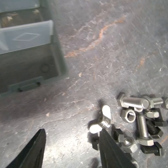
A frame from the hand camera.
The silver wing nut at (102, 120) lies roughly 92 mm from the fingertips.
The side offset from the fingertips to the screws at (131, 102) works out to 108 mm right.
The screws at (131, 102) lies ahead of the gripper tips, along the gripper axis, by 69 mm.
